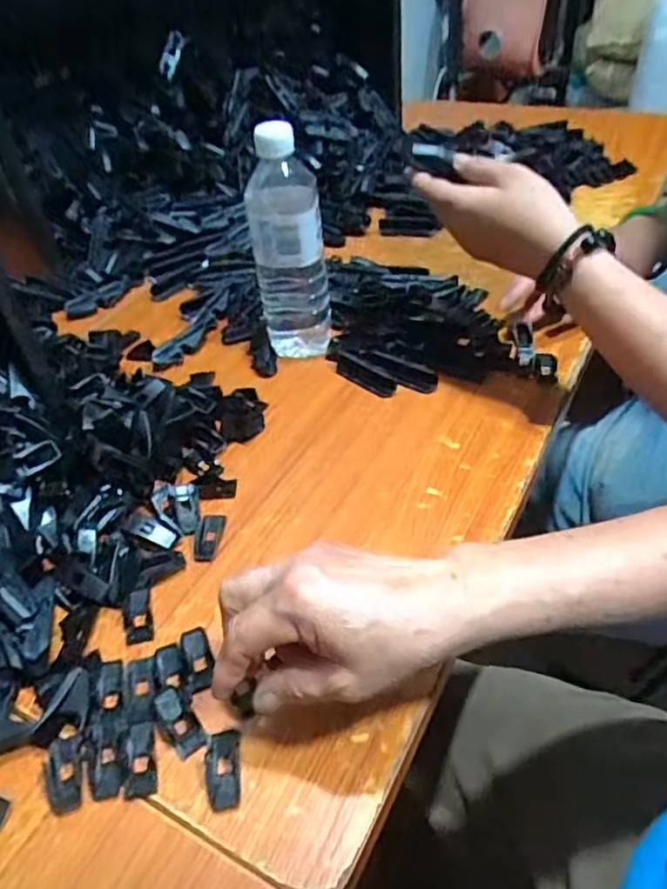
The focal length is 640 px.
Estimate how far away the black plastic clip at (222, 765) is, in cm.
35.6
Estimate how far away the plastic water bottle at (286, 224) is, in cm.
58.8
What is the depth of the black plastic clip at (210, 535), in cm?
48.0
